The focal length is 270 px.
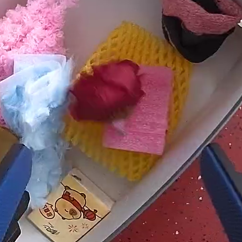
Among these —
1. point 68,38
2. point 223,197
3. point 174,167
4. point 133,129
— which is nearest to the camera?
point 223,197

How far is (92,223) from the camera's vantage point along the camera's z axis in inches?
9.68

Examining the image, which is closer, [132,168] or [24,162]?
[24,162]

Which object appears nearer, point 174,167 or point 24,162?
point 24,162

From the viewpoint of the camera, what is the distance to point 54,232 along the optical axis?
25.5 cm

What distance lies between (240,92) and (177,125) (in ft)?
0.283

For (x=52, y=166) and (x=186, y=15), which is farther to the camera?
(x=52, y=166)

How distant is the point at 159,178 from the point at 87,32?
15.2 centimetres

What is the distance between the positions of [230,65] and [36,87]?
6.73 inches

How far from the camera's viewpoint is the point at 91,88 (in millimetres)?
183

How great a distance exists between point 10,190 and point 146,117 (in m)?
0.131

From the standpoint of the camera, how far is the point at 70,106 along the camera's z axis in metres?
0.193

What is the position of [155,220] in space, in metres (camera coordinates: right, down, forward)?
(0.034, 0.102, 0.261)

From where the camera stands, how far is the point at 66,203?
0.810 feet

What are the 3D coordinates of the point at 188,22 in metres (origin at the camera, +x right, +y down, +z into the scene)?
(0.049, -0.070, 0.182)

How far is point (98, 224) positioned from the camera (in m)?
0.246

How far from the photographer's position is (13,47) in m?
0.188

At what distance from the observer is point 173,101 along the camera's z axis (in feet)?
0.730

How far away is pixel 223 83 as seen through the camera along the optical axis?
22.7 cm

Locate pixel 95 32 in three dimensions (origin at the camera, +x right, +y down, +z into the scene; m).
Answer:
(-0.025, -0.084, 0.247)

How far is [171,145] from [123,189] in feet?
0.218

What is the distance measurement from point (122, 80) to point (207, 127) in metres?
0.065

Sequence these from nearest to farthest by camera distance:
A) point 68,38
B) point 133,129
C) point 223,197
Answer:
1. point 223,197
2. point 133,129
3. point 68,38
